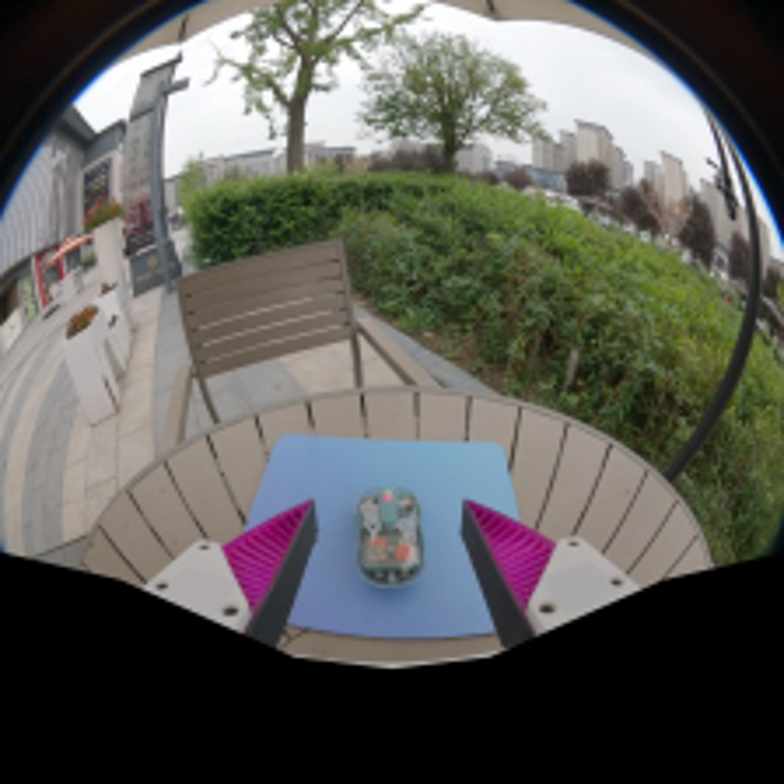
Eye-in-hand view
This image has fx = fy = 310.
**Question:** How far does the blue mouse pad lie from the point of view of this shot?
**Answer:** 12.0 inches

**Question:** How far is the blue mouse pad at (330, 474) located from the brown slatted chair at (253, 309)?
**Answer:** 24.0 inches

